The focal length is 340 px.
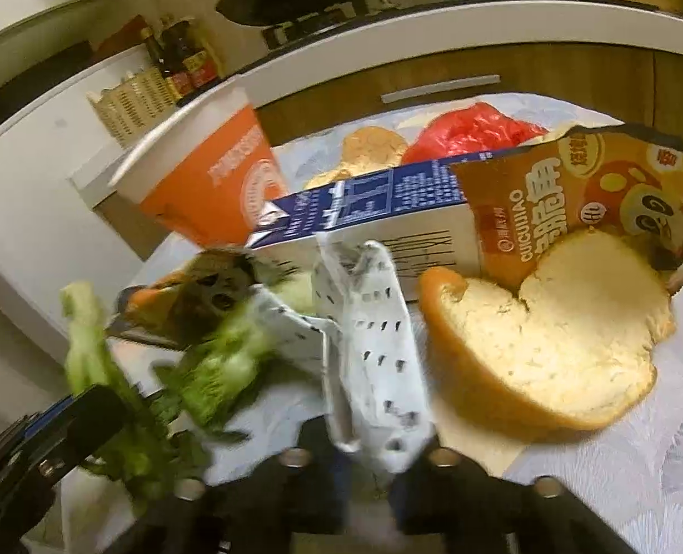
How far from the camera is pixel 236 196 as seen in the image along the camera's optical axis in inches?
6.57

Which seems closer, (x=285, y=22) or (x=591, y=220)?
(x=591, y=220)

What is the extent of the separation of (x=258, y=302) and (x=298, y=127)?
1.237 ft

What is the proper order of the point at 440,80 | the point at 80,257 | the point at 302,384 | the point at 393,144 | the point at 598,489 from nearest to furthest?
the point at 598,489
the point at 302,384
the point at 393,144
the point at 440,80
the point at 80,257

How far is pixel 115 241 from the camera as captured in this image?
0.638 m

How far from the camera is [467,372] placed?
0.344 ft

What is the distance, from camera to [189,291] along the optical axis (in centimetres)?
13.6

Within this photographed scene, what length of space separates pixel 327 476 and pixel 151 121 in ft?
2.778

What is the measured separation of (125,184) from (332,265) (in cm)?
10.9

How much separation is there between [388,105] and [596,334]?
1.193 feet

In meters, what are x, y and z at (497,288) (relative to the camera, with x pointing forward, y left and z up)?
(0.133, -0.065, -0.004)

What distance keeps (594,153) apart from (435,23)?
319 millimetres

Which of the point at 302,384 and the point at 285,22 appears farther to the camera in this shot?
the point at 285,22

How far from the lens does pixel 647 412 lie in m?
0.082

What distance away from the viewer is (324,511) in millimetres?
60

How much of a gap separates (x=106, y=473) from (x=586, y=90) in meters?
0.535

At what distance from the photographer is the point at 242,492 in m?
0.065

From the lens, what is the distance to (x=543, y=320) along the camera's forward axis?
0.120 m

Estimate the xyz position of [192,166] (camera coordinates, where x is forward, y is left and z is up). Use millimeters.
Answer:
(145, 71, 53)

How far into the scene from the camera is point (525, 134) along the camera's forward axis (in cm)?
12.9

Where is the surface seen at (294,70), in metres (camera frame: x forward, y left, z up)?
(0.358, 0.061, 0.252)

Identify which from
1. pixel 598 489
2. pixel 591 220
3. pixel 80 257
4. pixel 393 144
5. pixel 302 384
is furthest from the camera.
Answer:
pixel 80 257
